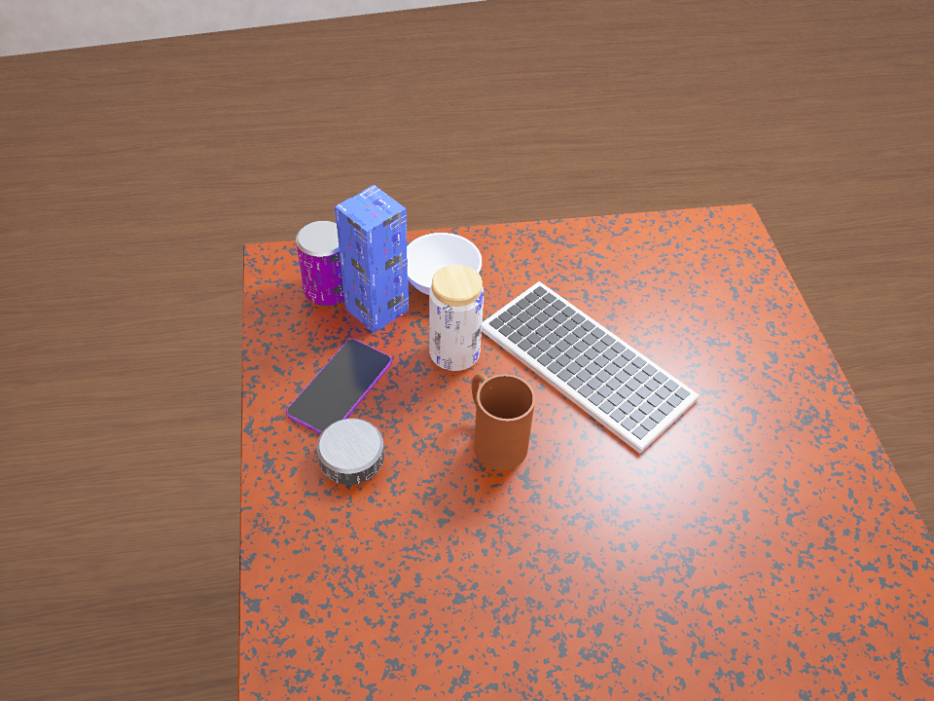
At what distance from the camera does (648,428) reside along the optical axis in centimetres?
119.0

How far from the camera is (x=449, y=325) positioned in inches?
46.68

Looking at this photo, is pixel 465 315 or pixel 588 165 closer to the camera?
pixel 465 315

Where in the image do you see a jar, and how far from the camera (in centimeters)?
(455, 316), 117.1 centimeters

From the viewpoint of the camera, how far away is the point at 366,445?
1.137m

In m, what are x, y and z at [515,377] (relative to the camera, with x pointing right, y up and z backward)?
(0.060, -0.034, -1.120)

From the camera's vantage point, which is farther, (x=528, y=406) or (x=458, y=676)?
(x=528, y=406)

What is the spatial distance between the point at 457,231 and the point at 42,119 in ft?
6.979

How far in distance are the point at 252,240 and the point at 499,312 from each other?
4.862ft

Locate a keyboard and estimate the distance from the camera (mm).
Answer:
[590, 365], 1257 mm

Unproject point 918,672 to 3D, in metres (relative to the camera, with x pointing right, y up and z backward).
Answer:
(0.510, -0.363, -1.006)

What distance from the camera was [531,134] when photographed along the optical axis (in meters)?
2.983

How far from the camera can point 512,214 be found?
272.3 centimetres

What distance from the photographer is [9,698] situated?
1.757m

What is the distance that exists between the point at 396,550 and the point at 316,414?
0.746 feet

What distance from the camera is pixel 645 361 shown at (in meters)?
1.265

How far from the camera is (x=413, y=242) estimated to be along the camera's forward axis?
136.5 cm

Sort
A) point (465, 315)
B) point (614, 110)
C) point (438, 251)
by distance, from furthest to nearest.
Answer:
point (614, 110) → point (438, 251) → point (465, 315)

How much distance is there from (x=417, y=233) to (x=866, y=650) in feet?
2.849
